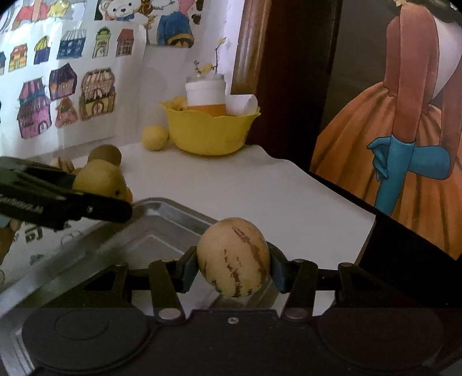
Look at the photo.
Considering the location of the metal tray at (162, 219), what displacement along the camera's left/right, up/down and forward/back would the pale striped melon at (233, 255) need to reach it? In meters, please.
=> 0.089m left / 0.005m up / 0.148m forward
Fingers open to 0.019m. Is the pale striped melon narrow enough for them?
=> No
